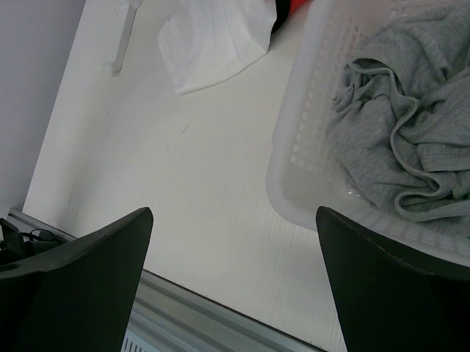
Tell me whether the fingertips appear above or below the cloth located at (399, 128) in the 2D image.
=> Below
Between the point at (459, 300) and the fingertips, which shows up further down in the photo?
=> The point at (459, 300)
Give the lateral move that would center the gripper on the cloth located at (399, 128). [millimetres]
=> Right 134 millimetres
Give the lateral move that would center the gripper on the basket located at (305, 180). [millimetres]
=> Right 67 millimetres
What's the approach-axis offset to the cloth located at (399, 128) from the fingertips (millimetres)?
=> 98 millimetres
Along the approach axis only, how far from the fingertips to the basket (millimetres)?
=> 89 millimetres
